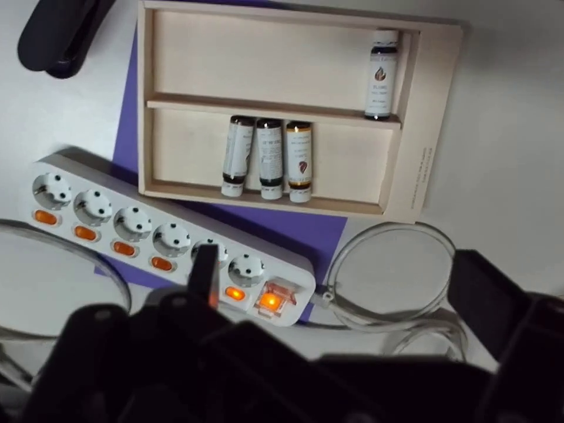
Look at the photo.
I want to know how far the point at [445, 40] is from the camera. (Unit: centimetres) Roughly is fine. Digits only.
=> 40
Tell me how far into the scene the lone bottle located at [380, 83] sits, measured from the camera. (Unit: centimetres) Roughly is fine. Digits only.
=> 41
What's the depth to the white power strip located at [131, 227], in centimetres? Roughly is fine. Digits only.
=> 44
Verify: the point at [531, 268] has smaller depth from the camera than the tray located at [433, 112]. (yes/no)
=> No.
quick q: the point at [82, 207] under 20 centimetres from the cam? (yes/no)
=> No.
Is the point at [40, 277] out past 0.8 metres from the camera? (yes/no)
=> No.
